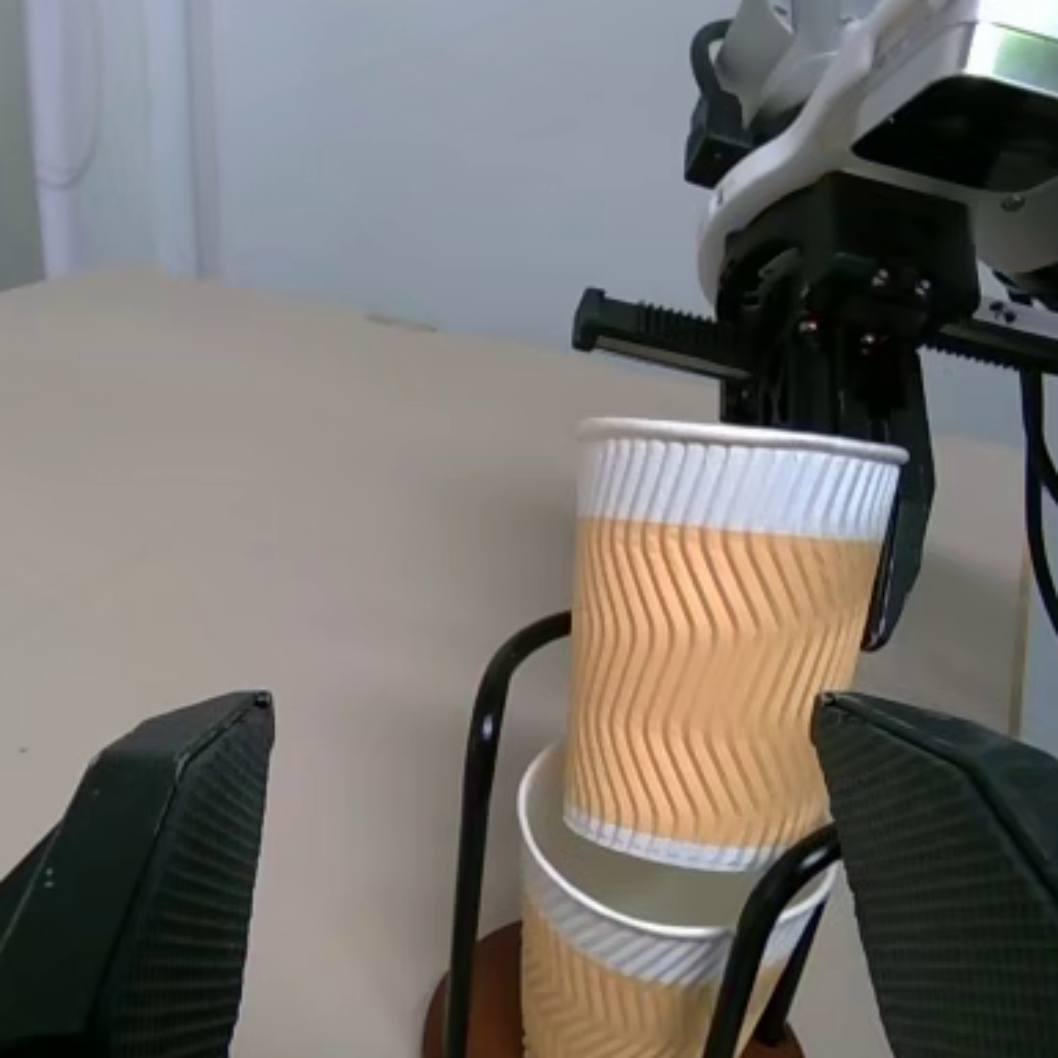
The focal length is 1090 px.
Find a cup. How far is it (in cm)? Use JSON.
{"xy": [732, 537], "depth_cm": 19.9}
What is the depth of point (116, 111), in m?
0.969
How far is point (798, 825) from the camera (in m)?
0.225
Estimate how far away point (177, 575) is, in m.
0.512
